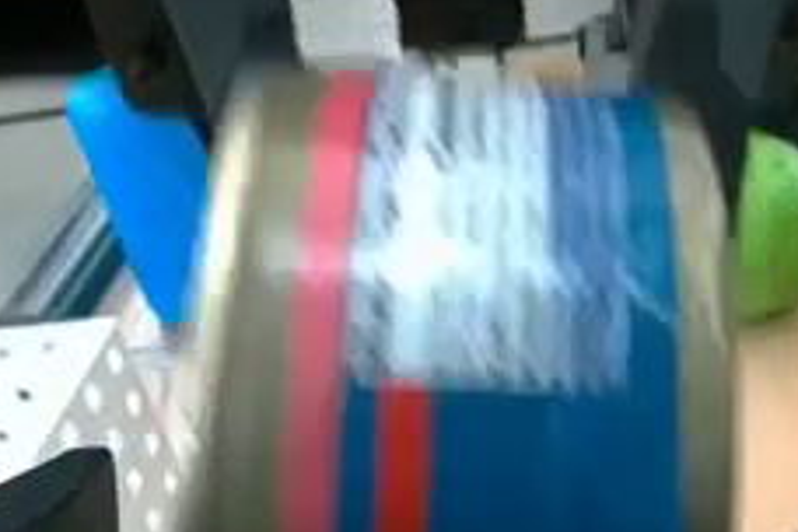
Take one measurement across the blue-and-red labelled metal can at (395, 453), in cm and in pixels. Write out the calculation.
Real span ≈ 4.2 cm
Edges: (197, 453), (729, 453)
Span in pixels = 729 - 197 = 532 px
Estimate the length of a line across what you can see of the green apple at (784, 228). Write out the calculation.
Real span ≈ 7.5 cm
Edges: (784, 141), (784, 313)
Span in pixels = 313 - 141 = 172 px
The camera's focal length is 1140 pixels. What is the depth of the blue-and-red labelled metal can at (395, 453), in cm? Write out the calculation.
Distance = focal length * real span / span in pixels = 1140 * 4.2 / 532 = 9.0 cm
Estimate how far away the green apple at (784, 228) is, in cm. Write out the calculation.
Distance = focal length * real span / span in pixels = 1140 * 7.5 / 172 = 49.7 cm
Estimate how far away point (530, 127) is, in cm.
10.3
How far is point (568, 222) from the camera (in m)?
0.095
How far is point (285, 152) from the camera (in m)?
0.100
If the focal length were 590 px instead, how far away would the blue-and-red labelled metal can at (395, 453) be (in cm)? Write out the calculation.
Distance = focal length * real span / span in pixels = 590 * 4.2 / 532 = 4.7 cm
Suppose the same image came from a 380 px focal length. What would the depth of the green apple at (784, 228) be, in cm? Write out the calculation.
Distance = focal length * real span / span in pixels = 380 * 7.5 / 172 = 16.6 cm
